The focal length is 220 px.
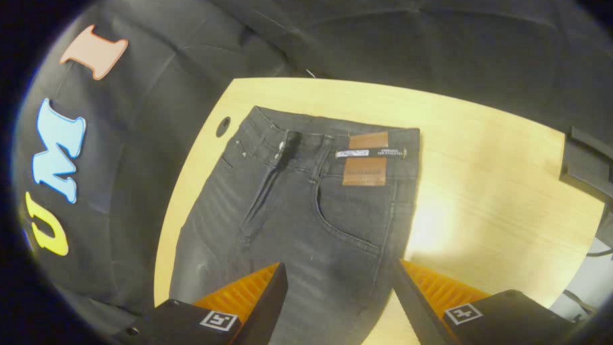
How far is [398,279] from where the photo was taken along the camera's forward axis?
114 millimetres

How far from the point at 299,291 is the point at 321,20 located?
0.61 meters

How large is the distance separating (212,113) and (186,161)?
0.17 m

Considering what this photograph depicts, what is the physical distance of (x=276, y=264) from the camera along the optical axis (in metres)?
0.14

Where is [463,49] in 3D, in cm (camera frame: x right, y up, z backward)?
(32.4, 30.6, -29.4)

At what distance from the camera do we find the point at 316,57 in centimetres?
59.4

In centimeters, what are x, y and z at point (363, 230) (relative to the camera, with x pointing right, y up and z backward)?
(4.8, -5.6, -17.3)

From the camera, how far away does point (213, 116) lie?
1.782 feet

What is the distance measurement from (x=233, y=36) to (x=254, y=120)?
47.2 centimetres

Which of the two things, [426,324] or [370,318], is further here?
[370,318]

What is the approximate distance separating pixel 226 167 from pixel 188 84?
443 mm

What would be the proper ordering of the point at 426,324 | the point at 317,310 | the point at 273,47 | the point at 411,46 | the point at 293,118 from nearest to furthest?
the point at 426,324 → the point at 317,310 → the point at 293,118 → the point at 411,46 → the point at 273,47

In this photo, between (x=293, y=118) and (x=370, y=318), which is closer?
(x=370, y=318)

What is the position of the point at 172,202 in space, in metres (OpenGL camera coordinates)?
(-0.398, -0.097, -0.538)

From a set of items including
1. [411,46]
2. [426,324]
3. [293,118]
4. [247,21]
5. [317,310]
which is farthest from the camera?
[247,21]

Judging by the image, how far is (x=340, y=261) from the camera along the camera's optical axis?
0.17 meters

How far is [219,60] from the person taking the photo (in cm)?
58.0

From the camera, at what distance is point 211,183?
37.2 cm

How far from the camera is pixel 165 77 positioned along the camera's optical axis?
0.50m

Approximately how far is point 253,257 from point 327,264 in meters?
0.10

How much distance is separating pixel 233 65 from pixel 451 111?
68.6cm

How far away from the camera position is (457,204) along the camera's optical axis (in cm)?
14.8

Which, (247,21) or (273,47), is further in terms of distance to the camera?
(273,47)
